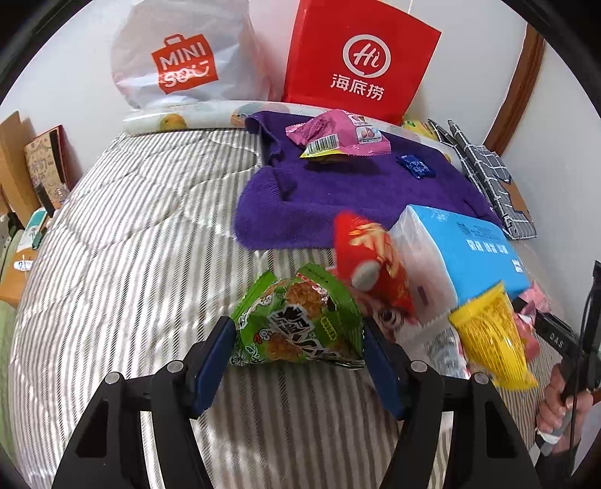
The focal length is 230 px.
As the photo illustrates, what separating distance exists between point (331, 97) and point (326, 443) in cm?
44.6

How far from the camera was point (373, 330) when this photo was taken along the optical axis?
98mm

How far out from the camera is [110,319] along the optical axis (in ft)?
0.385

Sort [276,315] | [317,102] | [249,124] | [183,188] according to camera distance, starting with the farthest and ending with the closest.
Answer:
[317,102] → [249,124] → [183,188] → [276,315]

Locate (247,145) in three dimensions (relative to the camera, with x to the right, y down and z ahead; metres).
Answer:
(-0.065, -0.153, 0.272)

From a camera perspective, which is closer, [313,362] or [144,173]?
[313,362]

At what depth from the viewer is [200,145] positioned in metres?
0.256

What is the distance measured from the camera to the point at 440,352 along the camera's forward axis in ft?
0.367

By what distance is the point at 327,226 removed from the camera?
0.550ft

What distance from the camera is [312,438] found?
10.4cm

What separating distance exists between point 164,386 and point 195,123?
0.329 m

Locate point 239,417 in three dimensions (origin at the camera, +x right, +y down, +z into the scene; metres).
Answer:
(-0.032, 0.087, 0.104)

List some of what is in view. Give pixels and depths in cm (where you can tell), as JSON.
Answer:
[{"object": "small blue candy", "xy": [416, 166], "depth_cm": 30.3}, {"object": "purple towel", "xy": [338, 196], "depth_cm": 23.0}, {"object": "red snack bag", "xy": [370, 263], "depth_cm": 11.7}, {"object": "blue tissue pack", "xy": [462, 248], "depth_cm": 13.4}, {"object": "yellow packet", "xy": [492, 339]}, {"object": "pink packet", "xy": [338, 134], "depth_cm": 21.6}]

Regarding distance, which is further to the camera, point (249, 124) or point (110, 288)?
point (249, 124)

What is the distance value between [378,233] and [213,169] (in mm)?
193

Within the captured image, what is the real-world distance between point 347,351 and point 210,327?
0.274 ft

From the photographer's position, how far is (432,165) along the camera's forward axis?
33.5 centimetres

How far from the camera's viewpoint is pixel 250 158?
253mm
